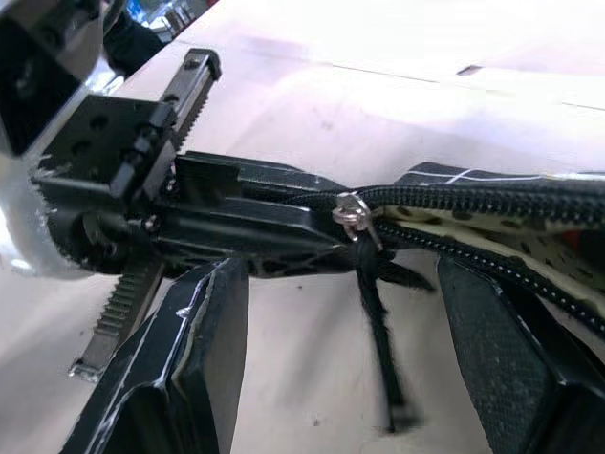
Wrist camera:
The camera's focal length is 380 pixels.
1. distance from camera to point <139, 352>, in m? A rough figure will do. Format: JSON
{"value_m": 0.06}
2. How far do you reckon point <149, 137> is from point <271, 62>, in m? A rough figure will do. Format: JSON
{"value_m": 0.24}
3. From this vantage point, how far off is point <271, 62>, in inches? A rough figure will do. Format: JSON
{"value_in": 13}
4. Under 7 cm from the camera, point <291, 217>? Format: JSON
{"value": false}
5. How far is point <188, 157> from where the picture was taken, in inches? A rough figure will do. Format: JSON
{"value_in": 5}
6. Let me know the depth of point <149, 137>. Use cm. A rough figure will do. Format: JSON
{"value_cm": 12}
